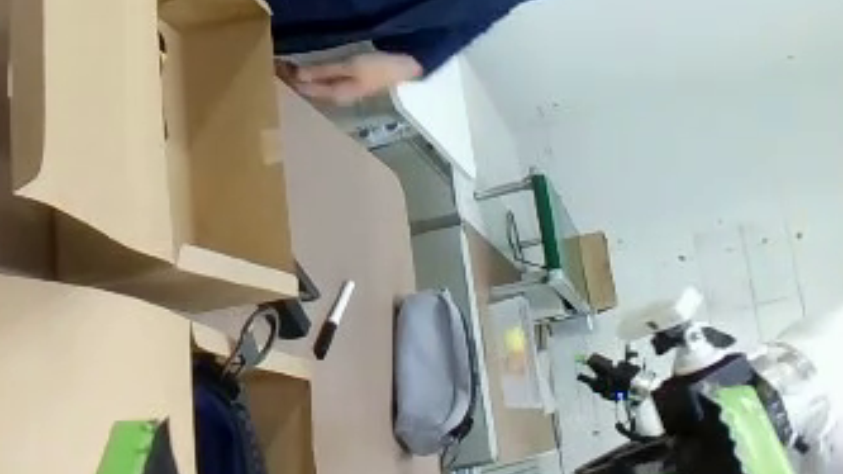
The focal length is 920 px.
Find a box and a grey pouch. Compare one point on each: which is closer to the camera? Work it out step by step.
Box: at (143, 49), depth ~ 51.9 cm
Grey pouch: at (434, 361), depth ~ 116.7 cm
Compare the depths: 51.9 < 116.7
Answer: box
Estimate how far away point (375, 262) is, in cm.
114.4
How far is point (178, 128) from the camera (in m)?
0.727
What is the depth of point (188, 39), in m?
0.751
